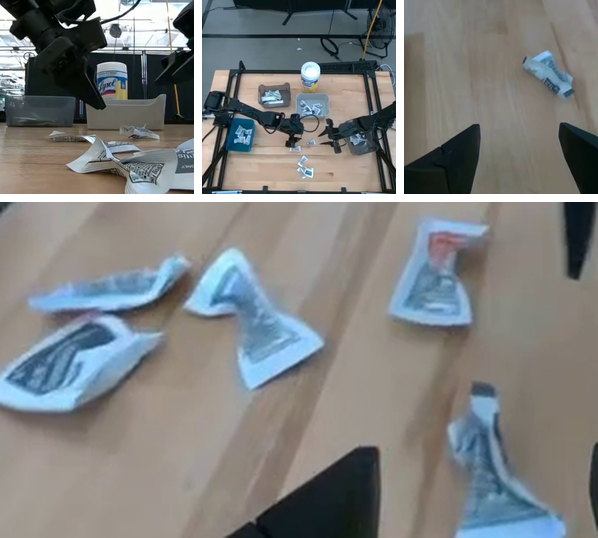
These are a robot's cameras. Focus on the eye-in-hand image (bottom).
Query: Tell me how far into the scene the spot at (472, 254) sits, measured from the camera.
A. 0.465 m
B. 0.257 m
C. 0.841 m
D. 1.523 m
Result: B
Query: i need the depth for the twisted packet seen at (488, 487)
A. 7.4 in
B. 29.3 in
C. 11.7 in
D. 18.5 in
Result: A
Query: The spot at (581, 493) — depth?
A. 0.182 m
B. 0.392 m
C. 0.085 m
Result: A
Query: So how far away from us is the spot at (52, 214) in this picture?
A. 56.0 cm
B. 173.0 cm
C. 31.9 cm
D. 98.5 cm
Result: C
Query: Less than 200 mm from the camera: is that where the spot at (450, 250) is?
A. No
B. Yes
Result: A
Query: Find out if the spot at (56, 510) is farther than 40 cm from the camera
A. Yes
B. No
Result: B
